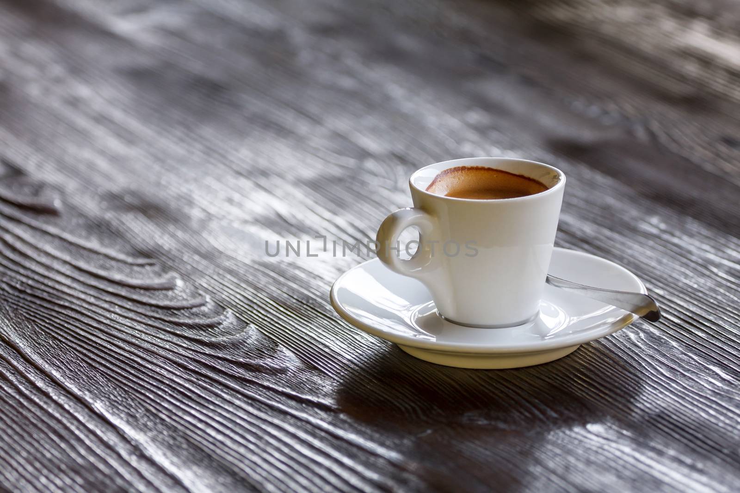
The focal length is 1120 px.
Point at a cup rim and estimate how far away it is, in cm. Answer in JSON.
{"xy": [487, 160], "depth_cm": 45.3}
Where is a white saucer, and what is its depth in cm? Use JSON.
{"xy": [475, 346], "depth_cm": 41.0}
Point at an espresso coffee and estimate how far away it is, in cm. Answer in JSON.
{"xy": [483, 184], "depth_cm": 45.2}
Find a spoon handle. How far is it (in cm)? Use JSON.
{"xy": [613, 298], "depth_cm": 43.6}
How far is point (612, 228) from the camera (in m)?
0.59
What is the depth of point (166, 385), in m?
0.42
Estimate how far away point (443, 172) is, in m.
0.45
